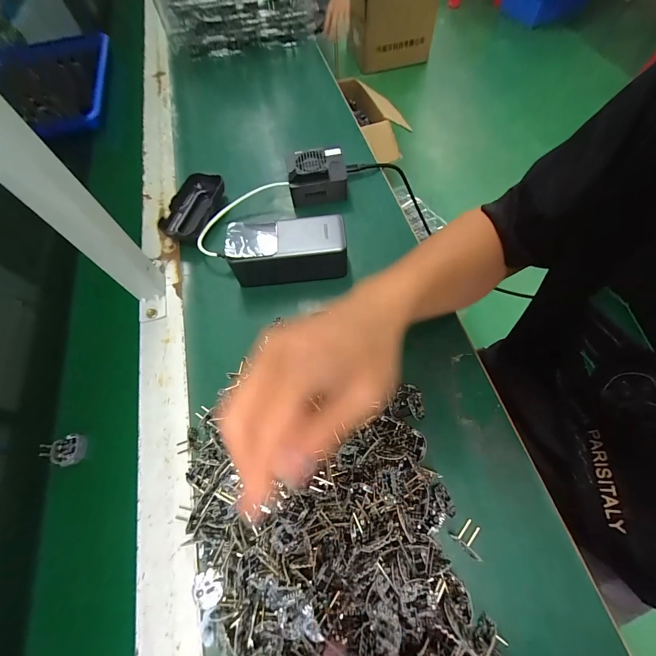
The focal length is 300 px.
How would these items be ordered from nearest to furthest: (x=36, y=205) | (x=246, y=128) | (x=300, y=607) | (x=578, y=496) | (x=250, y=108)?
1. (x=300, y=607)
2. (x=36, y=205)
3. (x=578, y=496)
4. (x=250, y=108)
5. (x=246, y=128)

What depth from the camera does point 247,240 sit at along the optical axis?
32.4 centimetres

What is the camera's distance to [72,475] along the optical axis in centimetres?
29.4

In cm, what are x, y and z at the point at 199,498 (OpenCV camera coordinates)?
(-10.9, 14.5, 25.8)

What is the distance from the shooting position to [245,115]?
2.788 feet

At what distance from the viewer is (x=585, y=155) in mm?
232

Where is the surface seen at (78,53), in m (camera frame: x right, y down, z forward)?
(-0.472, -0.519, 0.575)

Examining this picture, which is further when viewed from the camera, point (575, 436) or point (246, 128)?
point (246, 128)

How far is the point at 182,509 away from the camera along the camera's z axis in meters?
0.265

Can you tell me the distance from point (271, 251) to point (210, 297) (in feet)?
0.317

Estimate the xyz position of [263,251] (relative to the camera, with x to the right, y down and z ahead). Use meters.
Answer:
(-0.068, -0.081, 0.321)

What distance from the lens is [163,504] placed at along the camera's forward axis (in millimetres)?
269

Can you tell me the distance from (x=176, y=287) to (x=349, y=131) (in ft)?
3.265

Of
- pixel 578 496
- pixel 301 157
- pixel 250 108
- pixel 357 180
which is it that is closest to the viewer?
pixel 578 496

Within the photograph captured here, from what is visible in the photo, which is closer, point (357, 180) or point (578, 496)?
point (578, 496)

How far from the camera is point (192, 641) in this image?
0.229m

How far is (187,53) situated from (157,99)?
14.2 centimetres

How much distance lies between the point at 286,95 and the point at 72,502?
0.913 metres

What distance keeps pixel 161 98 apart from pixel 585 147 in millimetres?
633

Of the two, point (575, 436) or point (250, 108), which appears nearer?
point (575, 436)

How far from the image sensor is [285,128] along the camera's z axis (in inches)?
37.84

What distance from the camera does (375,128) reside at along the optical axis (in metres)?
1.235

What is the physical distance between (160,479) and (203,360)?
0.117 meters
